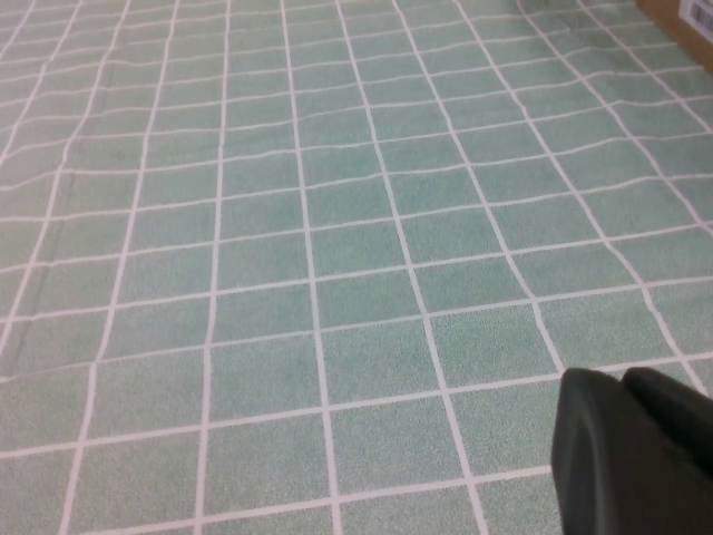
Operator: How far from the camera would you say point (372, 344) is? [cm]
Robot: 25.6
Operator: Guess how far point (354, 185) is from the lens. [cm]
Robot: 33.6
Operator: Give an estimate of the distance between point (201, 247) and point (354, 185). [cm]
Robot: 8.2
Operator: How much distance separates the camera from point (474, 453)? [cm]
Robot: 21.8
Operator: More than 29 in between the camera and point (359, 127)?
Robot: No
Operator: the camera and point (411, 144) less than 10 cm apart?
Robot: No
